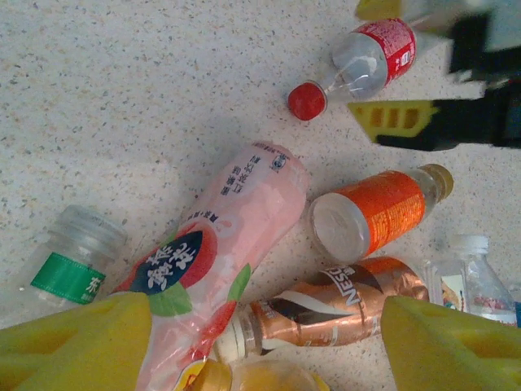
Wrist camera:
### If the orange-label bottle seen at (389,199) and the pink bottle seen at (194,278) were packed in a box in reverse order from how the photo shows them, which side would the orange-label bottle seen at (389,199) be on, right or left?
Left.

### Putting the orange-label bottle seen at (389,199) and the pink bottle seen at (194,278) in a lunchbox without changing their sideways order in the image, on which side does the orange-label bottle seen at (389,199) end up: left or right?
Right.

